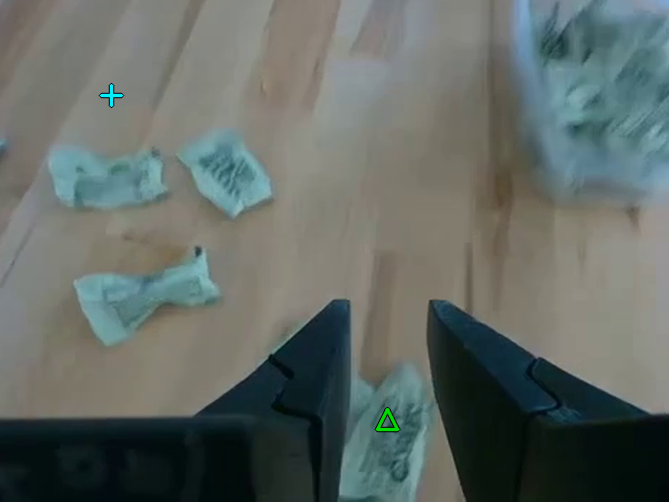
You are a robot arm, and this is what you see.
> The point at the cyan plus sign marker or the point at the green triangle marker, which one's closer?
the point at the green triangle marker
